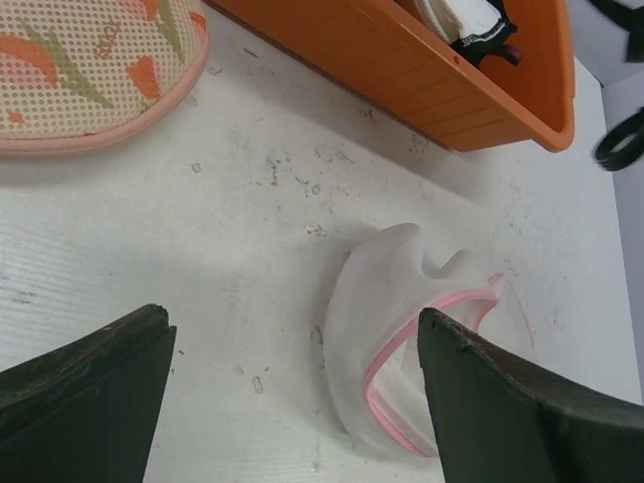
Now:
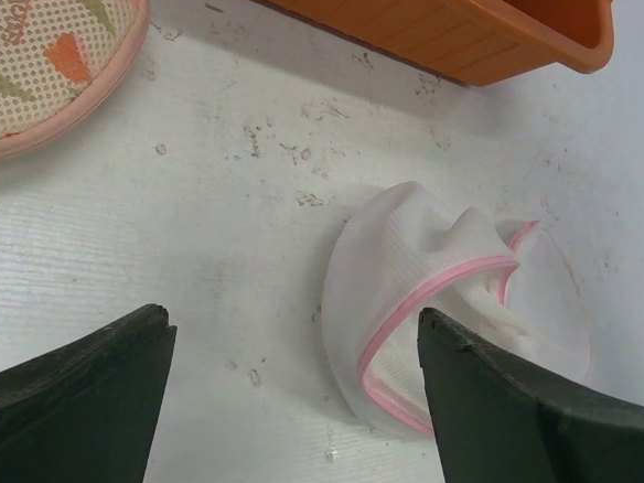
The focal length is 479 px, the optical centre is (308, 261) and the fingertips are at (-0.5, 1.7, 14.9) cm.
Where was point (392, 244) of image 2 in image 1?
[402, 269]
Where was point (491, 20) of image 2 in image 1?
[483, 96]
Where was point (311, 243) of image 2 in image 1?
[315, 268]
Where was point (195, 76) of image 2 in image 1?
[230, 108]
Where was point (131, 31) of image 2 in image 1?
[196, 62]
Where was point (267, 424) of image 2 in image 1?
[264, 429]
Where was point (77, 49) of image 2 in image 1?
[153, 70]
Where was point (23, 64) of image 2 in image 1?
[108, 76]
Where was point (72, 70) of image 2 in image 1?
[146, 87]
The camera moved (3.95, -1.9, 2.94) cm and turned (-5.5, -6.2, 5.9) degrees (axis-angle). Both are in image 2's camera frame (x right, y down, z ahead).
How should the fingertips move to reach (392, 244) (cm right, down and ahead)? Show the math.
Same point in image 1: (402, 269)
Lens distortion: small
Without the rotation = (402, 269) rotated by (5.5, 6.2, -5.9) degrees = (456, 210)
Parallax in x = 456 - 392 = 64 px
Pixels from centre = 456 - 308 = 148 px
Depth = (focal length * move right - pixels from centre * move ahead) / parallax = (479 * 3.95 - 148 * 2.94) / 64 = (1892.05 - 435.12) / 64 = 1456.93 / 64 = 22.8 cm
Right of the camera = (x - centre x) * depth / focal length = (392 - 308) * 22.8 / 479 = 4.0 cm
Down from the camera = (y - centre y) * depth / focal length = (244 - 261) * 22.8 / 479 = -0.8 cm
Offset = (right, down, depth) - fingertips = (4.0, -0.8, 22.8) - (-0.5, 1.7, 14.9) = (4.5, -2.5, 7.9) cm
Is that point where the fingertips would close? no
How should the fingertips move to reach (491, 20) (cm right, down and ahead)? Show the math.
Same point in image 1: (483, 96)
Lens distortion: small
Without the rotation = (483, 96) rotated by (5.5, 6.2, -5.9) degrees = (531, 12)
Parallax in x = 531 - 491 = 40 px
Pixels from centre = 531 - 308 = 223 px
Depth = (focal length * move right - pixels from centre * move ahead) / parallax = (479 * 3.95 - 223 * 2.94) / 40 = (1892.05 - 655.62) / 40 = 1236.43 / 40 = 30.9 cm
Right of the camera ≈ 11.9 cm
Down from the camera ≈ -15.8 cm
Offset = (right, down, depth) - fingertips = (11.9, -15.8, 30.9) - (-0.5, 1.7, 14.9) = (12.4, -17.5, 16.0) cm
Is that point where the fingertips would close? no
